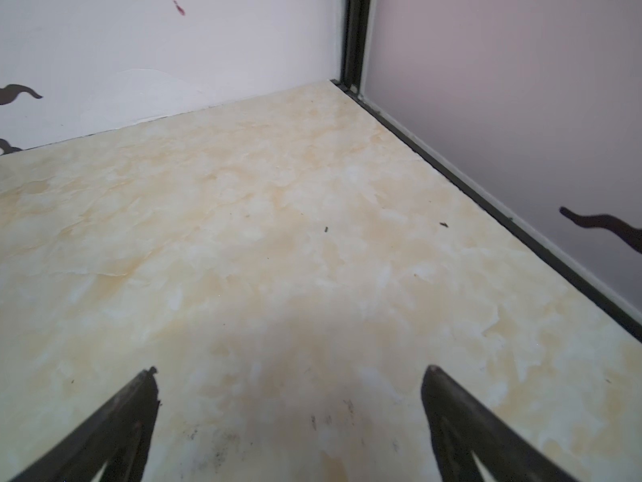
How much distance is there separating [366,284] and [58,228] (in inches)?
11.83

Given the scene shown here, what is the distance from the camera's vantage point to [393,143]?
332 millimetres

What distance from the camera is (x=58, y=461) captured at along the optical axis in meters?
0.056

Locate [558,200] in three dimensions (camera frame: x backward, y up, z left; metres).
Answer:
(-0.276, 0.036, -0.215)

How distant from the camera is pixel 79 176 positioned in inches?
11.43

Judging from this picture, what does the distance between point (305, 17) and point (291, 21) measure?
25 millimetres

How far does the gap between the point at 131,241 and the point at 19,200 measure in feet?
0.561

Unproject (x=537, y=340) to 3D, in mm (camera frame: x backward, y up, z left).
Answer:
(-193, -58, -135)

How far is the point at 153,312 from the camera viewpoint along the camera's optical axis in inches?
7.54

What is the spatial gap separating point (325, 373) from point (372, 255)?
9.6 cm

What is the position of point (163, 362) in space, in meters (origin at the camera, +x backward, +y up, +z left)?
(-0.170, -0.075, 0.105)

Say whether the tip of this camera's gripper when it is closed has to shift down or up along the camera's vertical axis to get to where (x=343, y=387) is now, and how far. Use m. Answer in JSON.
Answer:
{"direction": "down", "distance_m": 0.035}

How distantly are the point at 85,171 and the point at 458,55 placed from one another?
45.5 cm

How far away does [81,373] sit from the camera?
6.44 inches

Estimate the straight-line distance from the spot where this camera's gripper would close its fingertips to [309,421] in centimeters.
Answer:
7.8

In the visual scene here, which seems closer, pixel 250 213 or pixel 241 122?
pixel 250 213

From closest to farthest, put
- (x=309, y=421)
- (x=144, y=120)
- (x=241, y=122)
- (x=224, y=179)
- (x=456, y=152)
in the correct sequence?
(x=309, y=421) → (x=224, y=179) → (x=456, y=152) → (x=241, y=122) → (x=144, y=120)

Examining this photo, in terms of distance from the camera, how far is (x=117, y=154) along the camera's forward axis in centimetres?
31.8

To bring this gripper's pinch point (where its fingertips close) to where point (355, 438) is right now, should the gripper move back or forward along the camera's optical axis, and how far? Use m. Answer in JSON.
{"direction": "forward", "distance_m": 0.059}

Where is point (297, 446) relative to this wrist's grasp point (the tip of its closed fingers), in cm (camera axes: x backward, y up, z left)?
(-5.4, -5.7, 0.1)

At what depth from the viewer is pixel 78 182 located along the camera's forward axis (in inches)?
11.15

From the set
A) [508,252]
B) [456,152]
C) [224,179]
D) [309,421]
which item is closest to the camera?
[309,421]

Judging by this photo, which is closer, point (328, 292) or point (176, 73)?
point (328, 292)

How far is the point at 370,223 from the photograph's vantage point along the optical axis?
252mm

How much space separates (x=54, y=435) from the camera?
143mm

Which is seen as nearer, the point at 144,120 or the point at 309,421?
the point at 309,421

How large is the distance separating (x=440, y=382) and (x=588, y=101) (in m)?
0.265
